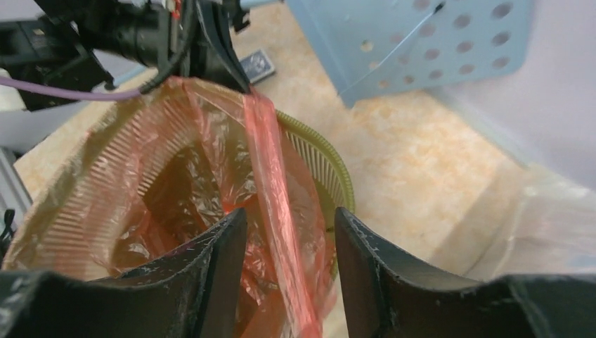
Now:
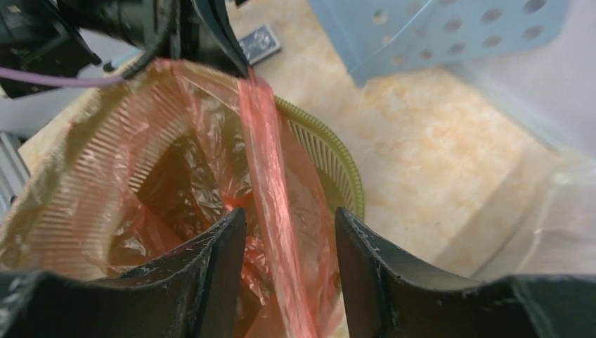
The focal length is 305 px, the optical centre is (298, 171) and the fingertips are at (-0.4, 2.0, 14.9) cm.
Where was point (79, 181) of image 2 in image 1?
[92, 186]
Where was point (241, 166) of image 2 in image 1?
[241, 174]
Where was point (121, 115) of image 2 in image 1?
[134, 127]
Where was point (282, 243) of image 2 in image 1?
[283, 235]
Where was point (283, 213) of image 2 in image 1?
[284, 208]
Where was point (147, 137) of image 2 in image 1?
[154, 148]
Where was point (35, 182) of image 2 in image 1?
[54, 185]
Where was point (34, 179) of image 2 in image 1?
[52, 183]
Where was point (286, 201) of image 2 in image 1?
[287, 198]
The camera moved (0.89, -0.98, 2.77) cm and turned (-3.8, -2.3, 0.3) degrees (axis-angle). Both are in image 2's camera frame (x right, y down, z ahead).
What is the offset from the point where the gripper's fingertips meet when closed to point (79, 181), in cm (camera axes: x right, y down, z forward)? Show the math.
Same point in image 1: (92, 186)
Lens distortion: small
Corrected for the turn = (92, 186) rotated by (3.8, 2.3, -0.3) degrees = (110, 167)
Shift in x = 110 - 79 = 31 px
Pixels from centre = 110 - 298 = -188 px
Depth = (focal length * move right - pixels from centre * move ahead) / shift = (305 * 0.89 - (-188) * 2.77) / 31 = (271.45 - (-520.76)) / 31 = 792.21 / 31 = 25.6 cm
Right of the camera: about -18.7 cm
Down from the camera: about 0.9 cm
From the fingertips = (right, down, depth) - fingertips = (-18.7, 0.9, 25.6) - (-0.4, 2.0, 14.9) = (-18.3, -1.1, 10.7) cm
Between the fingers? no
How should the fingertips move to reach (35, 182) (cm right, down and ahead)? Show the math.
Same point in image 1: (54, 185)
Lens distortion: small
Corrected for the turn = (54, 185) rotated by (3.8, 2.3, -0.3) degrees = (74, 166)
Shift in x = 74 - 35 = 39 px
Pixels from centre = 74 - 298 = -224 px
Depth = (focal length * move right - pixels from centre * move ahead) / shift = (305 * 0.89 - (-224) * 2.77) / 39 = (271.45 - (-620.48)) / 39 = 891.93 / 39 = 22.9 cm
Right of the camera: about -20.1 cm
Down from the camera: about 0.9 cm
From the fingertips = (right, down, depth) - fingertips = (-20.1, 0.9, 22.9) - (-0.4, 2.0, 14.9) = (-19.7, -1.1, 8.0) cm
Between the fingers? no
